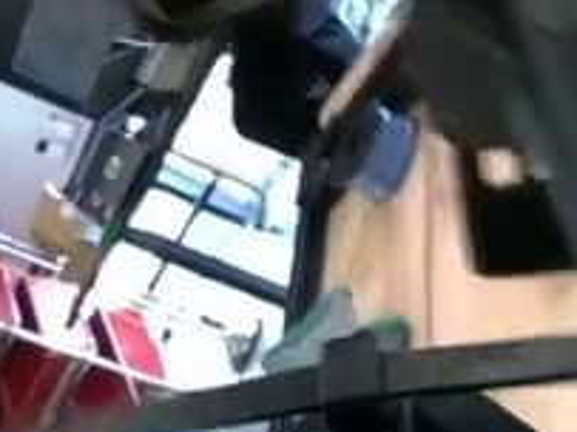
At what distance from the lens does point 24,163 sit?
365.4 centimetres

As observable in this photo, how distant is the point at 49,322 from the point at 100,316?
0.20 m

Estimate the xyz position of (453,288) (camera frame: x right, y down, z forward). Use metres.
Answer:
(0.088, 0.039, 0.488)

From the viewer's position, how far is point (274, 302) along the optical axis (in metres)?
2.99

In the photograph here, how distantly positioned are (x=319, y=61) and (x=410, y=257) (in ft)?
6.67

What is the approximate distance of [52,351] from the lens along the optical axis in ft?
11.58

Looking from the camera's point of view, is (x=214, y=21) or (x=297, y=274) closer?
(x=214, y=21)

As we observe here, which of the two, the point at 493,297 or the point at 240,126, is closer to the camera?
the point at 493,297

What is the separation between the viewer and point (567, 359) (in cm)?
8.3

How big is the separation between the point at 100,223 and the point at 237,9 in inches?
94.24

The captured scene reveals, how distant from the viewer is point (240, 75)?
2.59 meters

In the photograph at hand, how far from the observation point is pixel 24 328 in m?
3.52

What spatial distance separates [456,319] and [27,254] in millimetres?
3246

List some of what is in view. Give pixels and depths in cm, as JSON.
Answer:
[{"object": "ziptie", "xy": [493, 365], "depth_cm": 8.6}]

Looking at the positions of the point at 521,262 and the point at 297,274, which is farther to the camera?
the point at 297,274

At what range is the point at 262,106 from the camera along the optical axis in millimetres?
2648

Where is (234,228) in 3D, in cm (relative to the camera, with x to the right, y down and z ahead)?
(-22.1, 5.6, 382.8)

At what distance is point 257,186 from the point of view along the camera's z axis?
3785 mm
